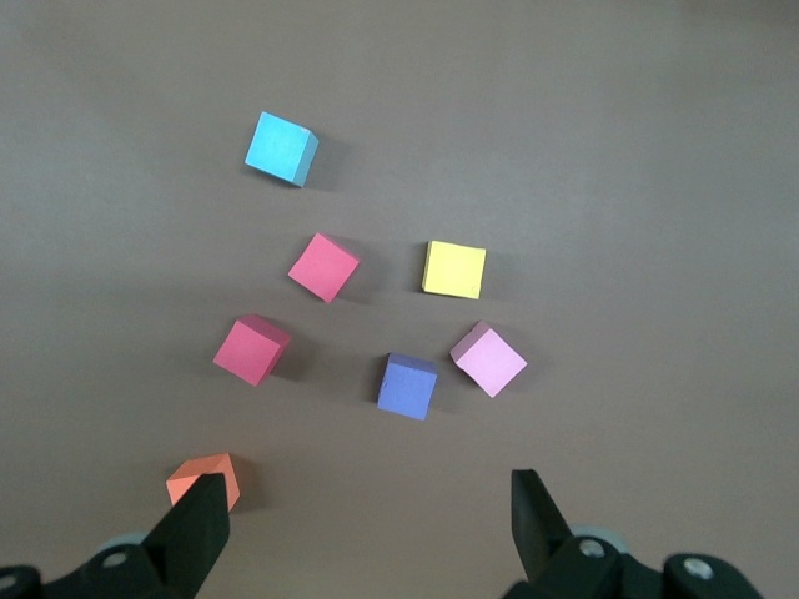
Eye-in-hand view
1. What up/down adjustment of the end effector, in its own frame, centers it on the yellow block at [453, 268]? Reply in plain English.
The up/down move of the end effector in its own frame that lines it up with the yellow block at [453, 268] is 5.1 cm up.
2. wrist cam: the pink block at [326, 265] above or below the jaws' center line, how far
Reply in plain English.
In the gripper frame, the vertical correction needed to align with the pink block at [326, 265] is 5.5 cm up.
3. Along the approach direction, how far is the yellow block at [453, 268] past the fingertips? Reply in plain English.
Ignoring sideways offset, the yellow block at [453, 268] is ahead of the fingertips along the gripper's axis by 39.6 cm.
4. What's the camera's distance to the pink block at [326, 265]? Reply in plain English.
Measured from the camera, the pink block at [326, 265] is 55.3 cm away.
